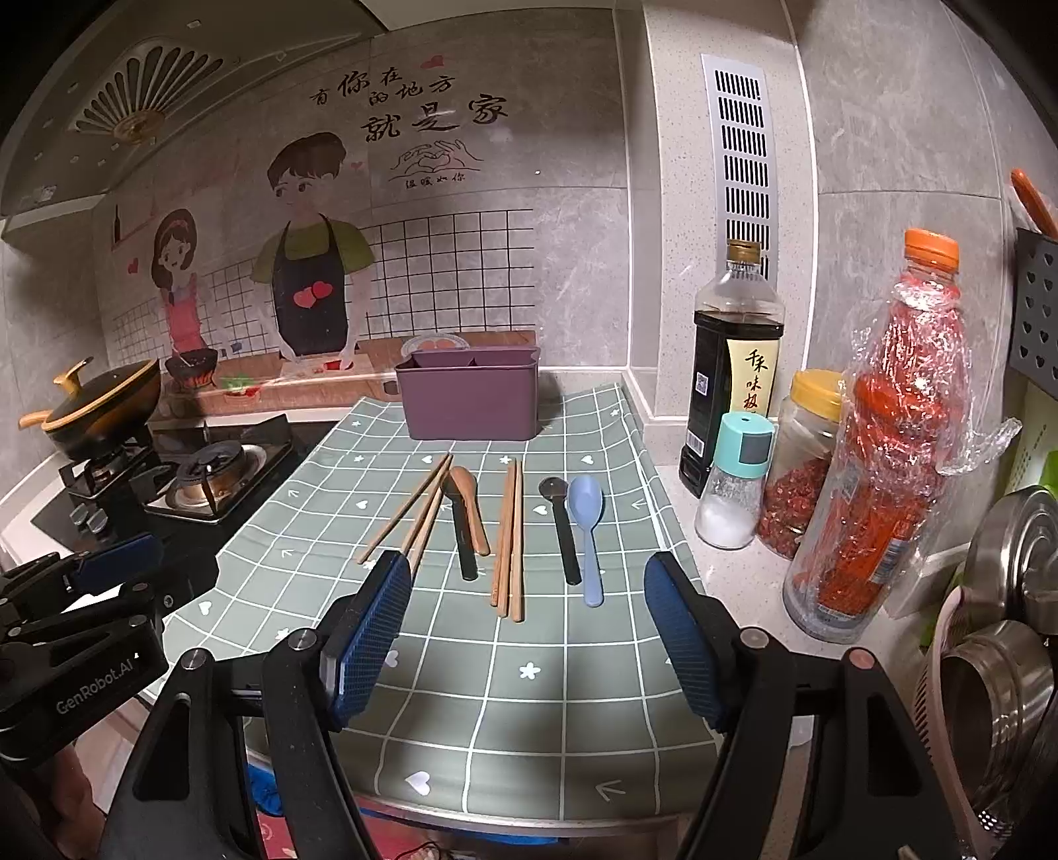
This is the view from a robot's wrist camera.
- Which way across the photo must the wooden chopstick @ (446,458) be dragged so that it reaches the soy sauce bottle @ (740,315)? Answer right or left.
= right
- Tell me whether the soy sauce bottle @ (740,315) has to head closer to the camera or farther from the camera to reach the purple utensil holder @ (479,392).
= farther
- Given the purple utensil holder @ (479,392), is the soy sauce bottle @ (740,315) left or right of it in the image?
= right
- With fingers that open to 10 cm, is the purple utensil holder @ (479,392) too wide for the gripper to close around it? (yes/no)
= Yes.
- To get to the soy sauce bottle @ (740,315), which way along the depth axis does the wooden chopstick @ (446,458) move, closer to the camera or farther from it?
= closer
- Starting from the soy sauce bottle @ (740,315), which way in the image do you go to reach the wooden chopstick @ (446,458): up or down?
= down
- To bring the blue spoon @ (586,494) over to the soy sauce bottle @ (740,315), does the robot need to move it down or up in the image?
= up
